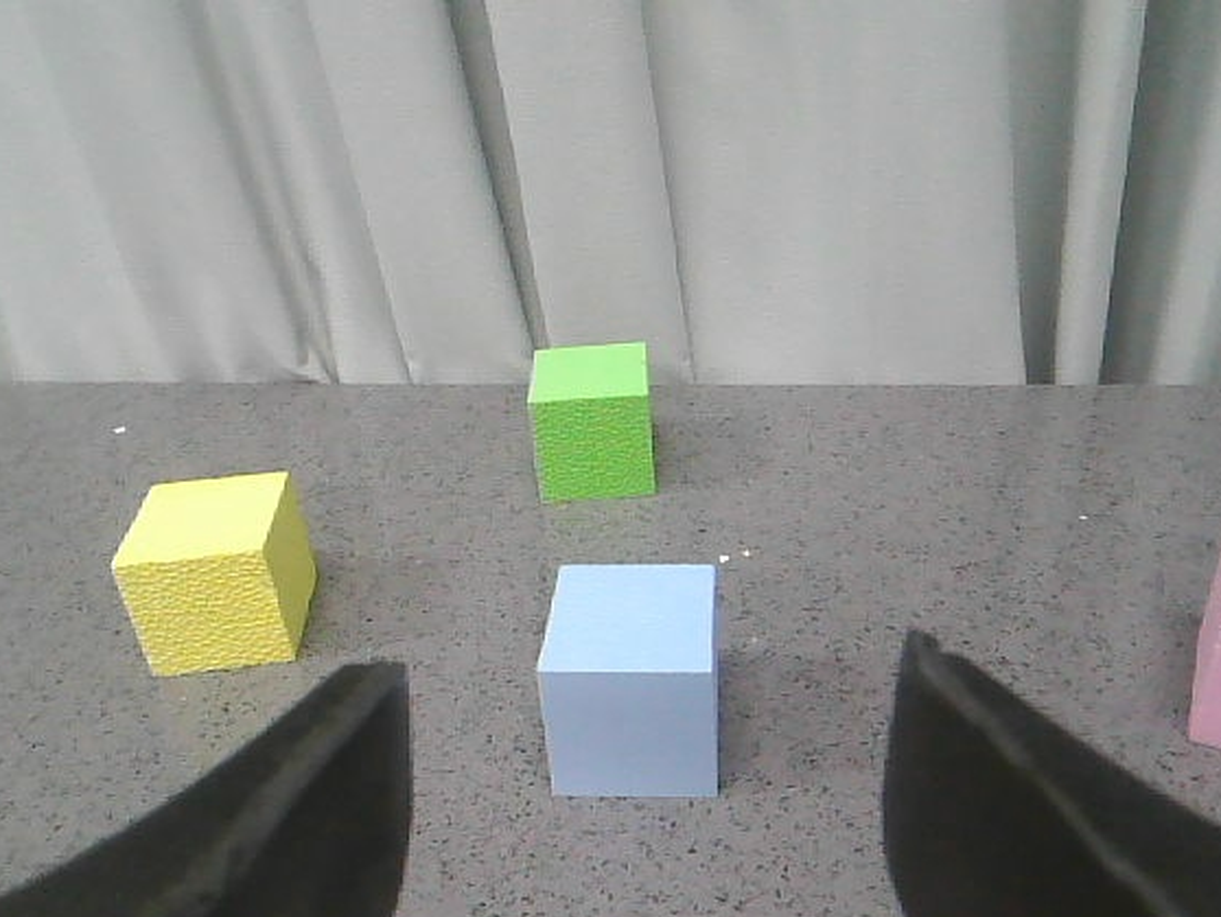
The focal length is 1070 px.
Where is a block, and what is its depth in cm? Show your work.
Pixel: (215, 563)
Opposite edges: (119, 585), (314, 561)
Size in pixels = sqrt((314 - 119)**2 + (585 - 561)**2) = 196 px
Physical size ~ 8.5 cm
Distance from the camera = focal length * physical size / size in pixels = 1070 * 8.5 / 196 = 46.4 cm
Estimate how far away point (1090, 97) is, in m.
0.56
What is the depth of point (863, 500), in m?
0.54
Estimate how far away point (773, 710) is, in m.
0.42
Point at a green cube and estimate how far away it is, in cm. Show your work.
Pixel: (589, 392)
Opposite edges: (585, 346), (595, 498)
Size in pixels = sqrt((595 - 585)**2 + (498 - 346)**2) = 152 px
Physical size ~ 8.2 cm
Distance from the camera = focal length * physical size / size in pixels = 1070 * 8.2 / 152 = 57.7 cm
